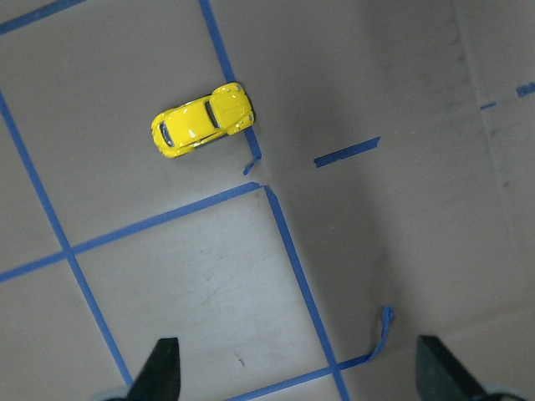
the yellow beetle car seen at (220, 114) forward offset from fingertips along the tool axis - 24.2 cm
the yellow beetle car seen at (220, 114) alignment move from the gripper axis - 6.2 cm left, 12.0 cm up
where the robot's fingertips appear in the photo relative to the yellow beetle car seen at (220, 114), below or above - below
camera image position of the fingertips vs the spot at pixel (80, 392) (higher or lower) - higher
